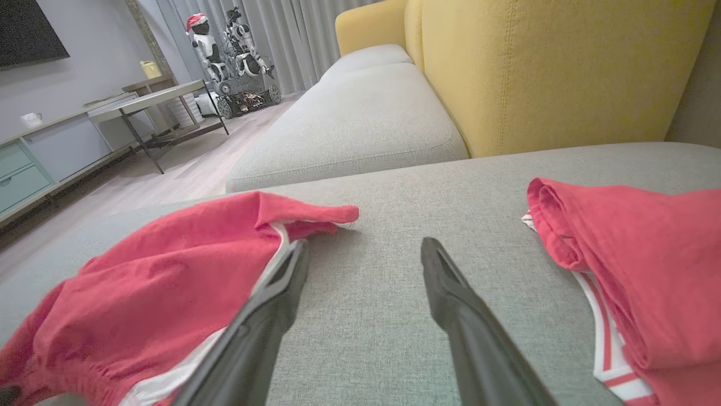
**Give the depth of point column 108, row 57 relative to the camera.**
2.352 m, roughly.

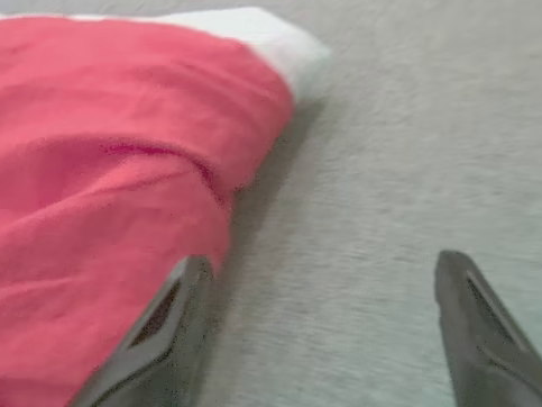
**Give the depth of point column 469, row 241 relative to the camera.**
0.146 m, roughly.

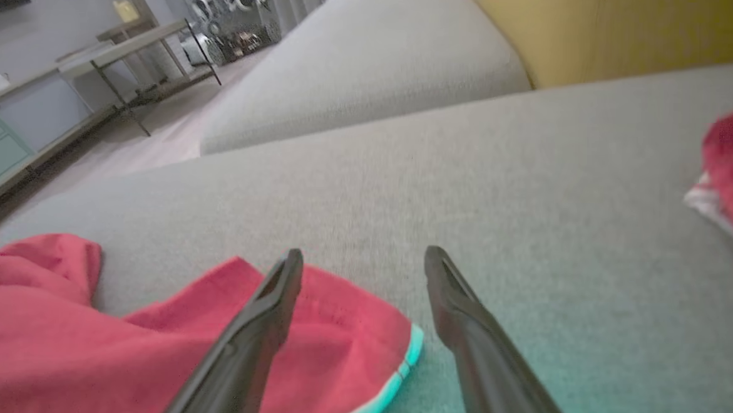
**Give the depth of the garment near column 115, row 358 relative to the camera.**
0.100 m, roughly.

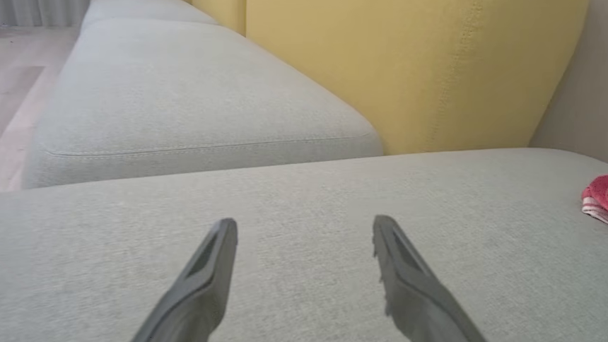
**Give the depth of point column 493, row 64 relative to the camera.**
0.559 m, roughly.

